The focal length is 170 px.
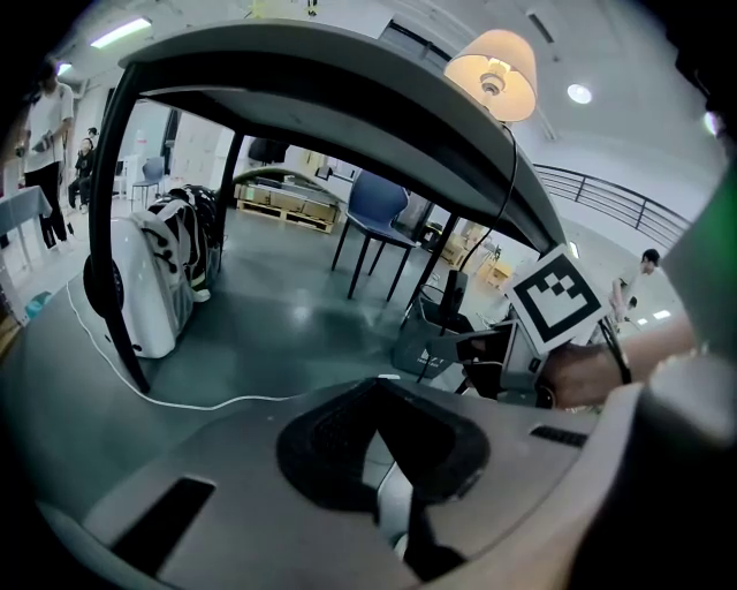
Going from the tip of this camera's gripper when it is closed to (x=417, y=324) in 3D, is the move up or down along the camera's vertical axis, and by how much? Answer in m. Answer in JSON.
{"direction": "down", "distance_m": 0.053}

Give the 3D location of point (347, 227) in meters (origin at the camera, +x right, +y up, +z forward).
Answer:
(-0.162, 0.445, 1.105)

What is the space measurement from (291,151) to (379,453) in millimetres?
3531

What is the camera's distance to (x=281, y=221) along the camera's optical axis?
178.9 cm

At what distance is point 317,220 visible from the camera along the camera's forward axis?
1923 millimetres

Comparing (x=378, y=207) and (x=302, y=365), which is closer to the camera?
(x=302, y=365)

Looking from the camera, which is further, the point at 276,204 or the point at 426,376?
the point at 276,204

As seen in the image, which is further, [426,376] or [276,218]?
[276,218]

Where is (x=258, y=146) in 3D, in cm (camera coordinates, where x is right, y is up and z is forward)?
(-164.5, 215.5, 181.4)

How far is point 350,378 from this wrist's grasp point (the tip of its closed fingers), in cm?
55.2

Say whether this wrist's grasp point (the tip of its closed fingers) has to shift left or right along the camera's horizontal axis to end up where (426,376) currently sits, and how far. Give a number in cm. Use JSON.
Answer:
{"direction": "right", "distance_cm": 23.8}

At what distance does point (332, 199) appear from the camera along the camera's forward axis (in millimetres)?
1911

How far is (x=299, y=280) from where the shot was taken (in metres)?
0.986

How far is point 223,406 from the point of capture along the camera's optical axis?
0.348 m

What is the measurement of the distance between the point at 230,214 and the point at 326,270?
1352mm

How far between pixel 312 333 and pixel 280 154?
297.8 centimetres

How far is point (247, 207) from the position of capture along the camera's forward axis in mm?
1662

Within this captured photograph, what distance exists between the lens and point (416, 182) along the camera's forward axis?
632 millimetres

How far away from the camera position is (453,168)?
23.0 cm

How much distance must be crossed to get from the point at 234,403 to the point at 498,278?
5516 mm

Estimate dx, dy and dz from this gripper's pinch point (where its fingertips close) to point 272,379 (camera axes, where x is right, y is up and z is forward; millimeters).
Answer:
(-322, -216, 367)

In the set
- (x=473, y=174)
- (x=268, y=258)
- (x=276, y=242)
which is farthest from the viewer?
(x=276, y=242)

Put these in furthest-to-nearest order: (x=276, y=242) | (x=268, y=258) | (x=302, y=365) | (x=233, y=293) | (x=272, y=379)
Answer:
(x=276, y=242) → (x=268, y=258) → (x=233, y=293) → (x=302, y=365) → (x=272, y=379)

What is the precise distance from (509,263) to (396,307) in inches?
190.16

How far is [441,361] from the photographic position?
2.159ft

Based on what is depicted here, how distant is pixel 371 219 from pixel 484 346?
1.168 m

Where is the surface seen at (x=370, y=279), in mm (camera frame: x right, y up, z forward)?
(-11, 120, 1354)
